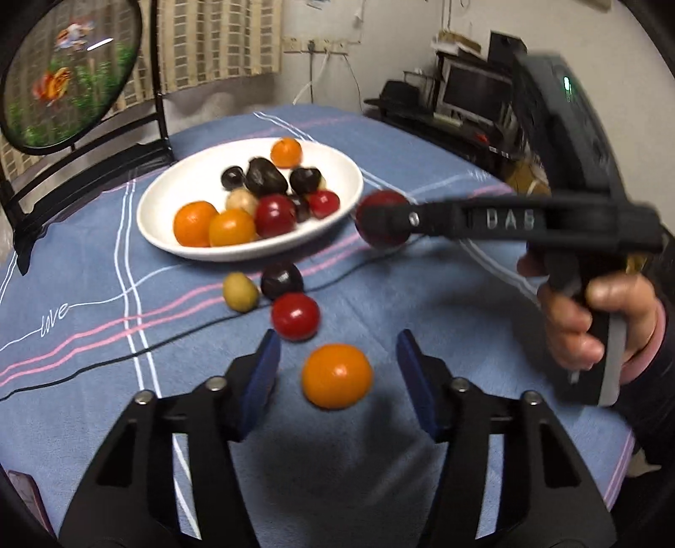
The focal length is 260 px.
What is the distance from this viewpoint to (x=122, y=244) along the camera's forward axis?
21.2cm

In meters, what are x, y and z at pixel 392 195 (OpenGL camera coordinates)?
(0.035, 0.047, -0.162)

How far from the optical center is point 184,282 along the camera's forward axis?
0.188m

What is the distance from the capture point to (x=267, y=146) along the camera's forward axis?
0.339 m

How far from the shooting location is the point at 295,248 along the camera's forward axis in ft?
0.739

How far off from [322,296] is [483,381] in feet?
0.440

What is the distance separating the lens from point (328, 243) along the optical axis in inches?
9.15

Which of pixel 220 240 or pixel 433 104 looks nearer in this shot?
pixel 220 240

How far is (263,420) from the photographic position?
5.02 inches

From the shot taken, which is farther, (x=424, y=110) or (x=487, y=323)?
(x=424, y=110)

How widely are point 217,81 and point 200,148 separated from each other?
0.682 m

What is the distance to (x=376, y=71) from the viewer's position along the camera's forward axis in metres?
1.081

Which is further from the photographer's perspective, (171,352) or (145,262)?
(145,262)

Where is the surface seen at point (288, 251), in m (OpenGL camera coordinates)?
(-0.042, 0.015, -0.222)

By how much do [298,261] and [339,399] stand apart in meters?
0.124

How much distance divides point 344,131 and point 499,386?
0.453 meters

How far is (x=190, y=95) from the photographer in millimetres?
723

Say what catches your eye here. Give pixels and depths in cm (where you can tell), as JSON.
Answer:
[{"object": "dark plum", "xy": [281, 280], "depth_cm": 17.8}, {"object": "black stand", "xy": [159, 77]}, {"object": "small orange", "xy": [336, 375], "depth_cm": 12.2}, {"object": "red fruit", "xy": [294, 317], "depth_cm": 15.3}, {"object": "white oval plate", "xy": [169, 198], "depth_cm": 25.5}, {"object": "yellow fruit", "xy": [240, 291], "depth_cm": 16.8}]
